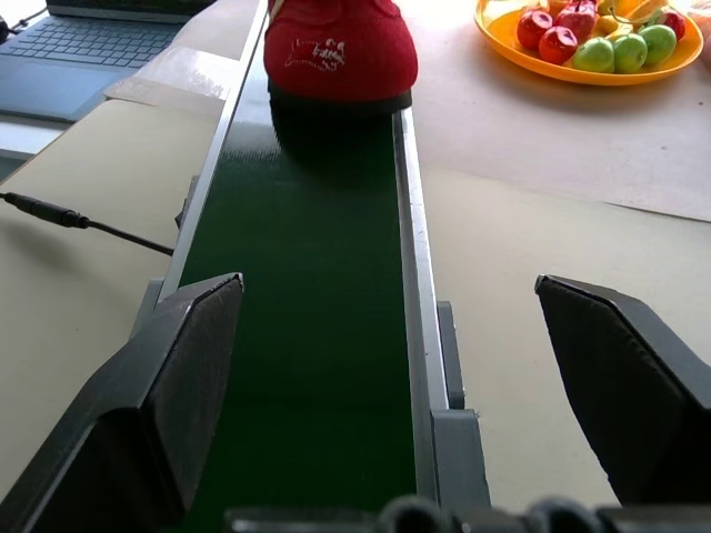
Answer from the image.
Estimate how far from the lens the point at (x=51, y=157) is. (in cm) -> I'd estimate 31.0 centimetres.
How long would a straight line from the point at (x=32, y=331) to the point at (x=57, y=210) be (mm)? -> It's about 78 millimetres.
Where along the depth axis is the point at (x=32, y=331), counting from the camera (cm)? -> Estimated at 22.1 centimetres.
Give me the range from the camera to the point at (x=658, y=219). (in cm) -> I'd say 27.2 centimetres.
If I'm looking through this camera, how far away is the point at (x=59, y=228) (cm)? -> It's about 26.5 centimetres away.
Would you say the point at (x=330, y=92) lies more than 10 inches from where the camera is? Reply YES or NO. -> NO.
